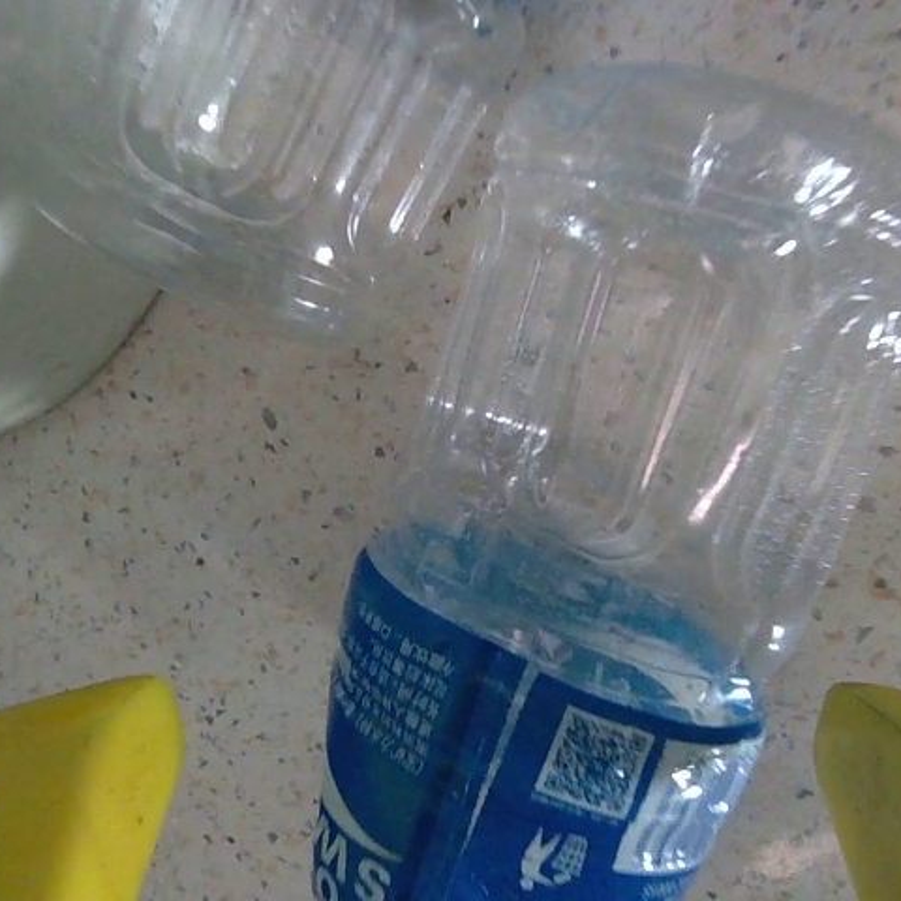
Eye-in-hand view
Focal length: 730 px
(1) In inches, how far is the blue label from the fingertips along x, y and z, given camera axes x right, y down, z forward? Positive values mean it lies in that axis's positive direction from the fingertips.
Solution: (-0.1, 0.2, -0.3)
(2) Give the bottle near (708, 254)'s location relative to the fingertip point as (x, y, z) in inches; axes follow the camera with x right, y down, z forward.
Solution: (1.6, -2.8, 1.7)
